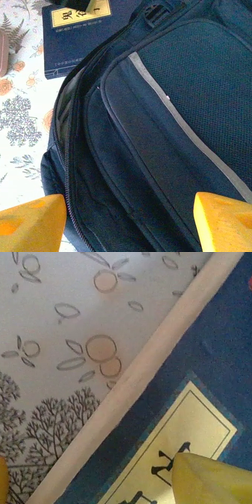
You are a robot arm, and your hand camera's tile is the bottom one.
Q1. Along the gripper's pointing direction, how far is the fingertip plane from the flat navy book at (247, 370)?
A1. 2.5 cm.

Q2. Say the move that gets the fingers lined up with the flat navy book at (247, 370).
A2. Right by 5.8 cm / up by 2.3 cm.

